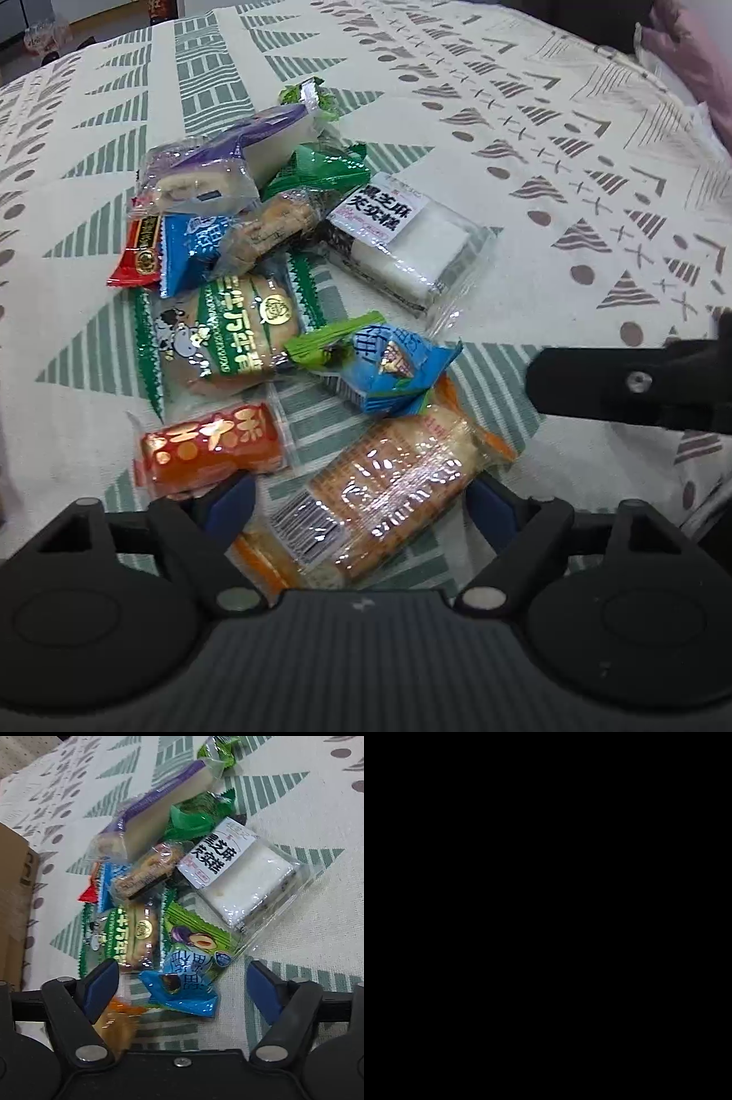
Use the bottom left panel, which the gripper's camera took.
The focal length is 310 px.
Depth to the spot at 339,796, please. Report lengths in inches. Depth: 7 in.
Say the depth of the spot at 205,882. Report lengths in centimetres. Close to 17 cm.
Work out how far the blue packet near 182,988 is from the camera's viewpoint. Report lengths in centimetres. Somewhere near 16 cm.
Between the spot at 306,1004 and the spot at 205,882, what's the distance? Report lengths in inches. It comes to 4 in.
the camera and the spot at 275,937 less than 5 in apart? No.
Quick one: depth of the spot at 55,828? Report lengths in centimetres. Depth: 37 cm.
